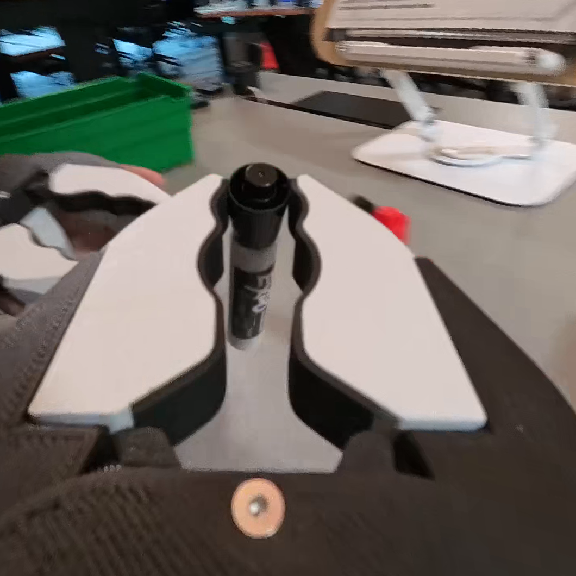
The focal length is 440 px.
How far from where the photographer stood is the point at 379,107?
2.253 feet

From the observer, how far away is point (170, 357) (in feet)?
0.25

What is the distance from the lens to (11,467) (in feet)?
0.20

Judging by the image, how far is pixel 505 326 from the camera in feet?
1.02

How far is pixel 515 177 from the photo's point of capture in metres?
0.46

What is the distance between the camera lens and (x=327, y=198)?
11.5cm

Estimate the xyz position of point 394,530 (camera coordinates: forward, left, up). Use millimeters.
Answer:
(56, -12, -26)

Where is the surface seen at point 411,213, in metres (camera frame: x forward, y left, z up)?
(0.430, -0.121, 0.080)

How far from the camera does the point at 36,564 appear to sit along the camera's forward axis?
5.1 cm

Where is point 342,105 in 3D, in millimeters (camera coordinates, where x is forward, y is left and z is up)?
(714, -94, 323)

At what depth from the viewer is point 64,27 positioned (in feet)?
2.45

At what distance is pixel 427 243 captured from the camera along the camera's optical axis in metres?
0.39

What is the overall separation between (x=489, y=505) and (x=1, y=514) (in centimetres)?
6.0
